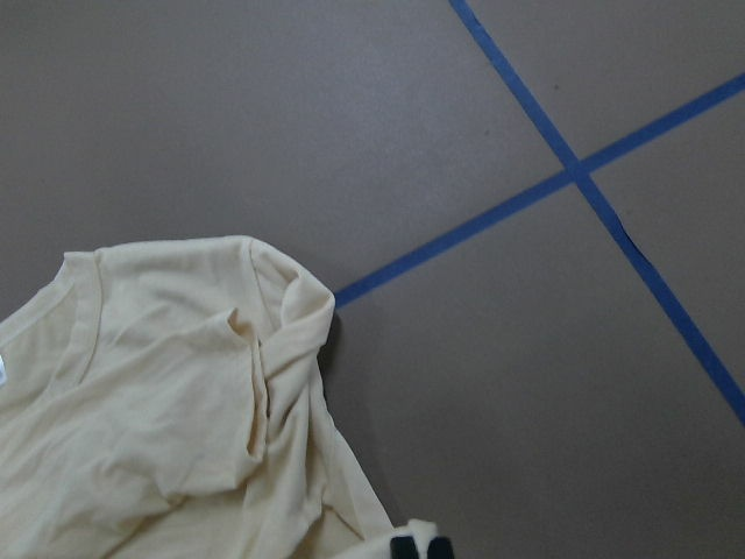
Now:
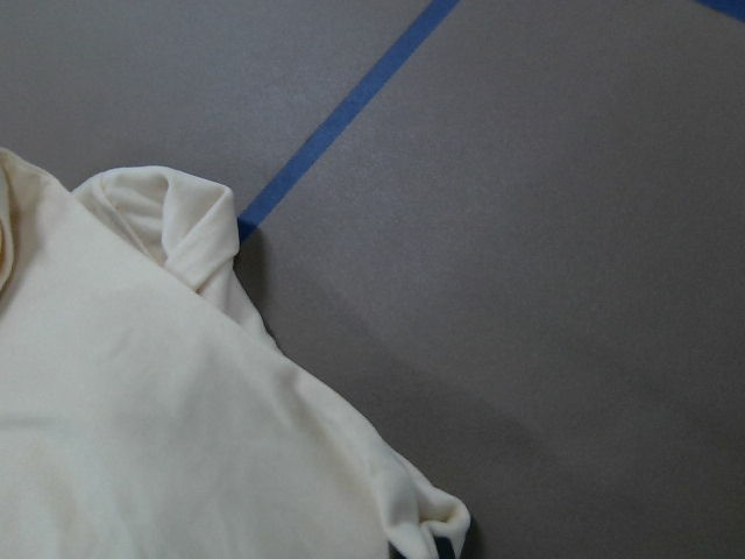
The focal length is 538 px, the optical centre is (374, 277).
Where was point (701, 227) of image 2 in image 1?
[589, 427]
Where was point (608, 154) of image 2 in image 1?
[559, 360]
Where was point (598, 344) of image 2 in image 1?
[507, 469]
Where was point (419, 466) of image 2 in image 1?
[384, 496]
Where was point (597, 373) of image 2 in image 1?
[499, 485]
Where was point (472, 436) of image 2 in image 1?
[419, 491]
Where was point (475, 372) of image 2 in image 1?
[434, 456]
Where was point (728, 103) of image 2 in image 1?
[637, 360]
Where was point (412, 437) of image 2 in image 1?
[386, 479]
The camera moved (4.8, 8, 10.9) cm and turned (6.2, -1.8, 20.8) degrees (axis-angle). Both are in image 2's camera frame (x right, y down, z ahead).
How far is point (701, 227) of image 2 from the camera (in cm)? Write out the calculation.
Same point in image 1: (589, 427)
Lens distortion: small
Without the rotation = (589, 427) rotated by (-6.2, 1.8, -20.8) degrees = (667, 399)
Shift in y = 399 - 227 = 172 px
Pixels from centre = 399 - 277 = 122 px
Depth = (focal length * move down - pixels from centre * move ahead) / shift = (538 * 8 - 122 * 10.9) / 172 = (4304 - 1329.8) / 172 = 2974.2 / 172 = 17.3 cm
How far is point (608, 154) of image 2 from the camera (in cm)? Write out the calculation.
Same point in image 1: (559, 360)
Lens distortion: small
Without the rotation = (559, 360) rotated by (-6.2, 1.8, -20.8) degrees = (610, 344)
Shift in y = 344 - 154 = 190 px
Pixels from centre = 344 - 277 = 67 px
Depth = (focal length * move down - pixels from centre * move ahead) / shift = (538 * 8 - 67 * 10.9) / 190 = (4304 - 730.3) / 190 = 3573.7 / 190 = 18.8 cm
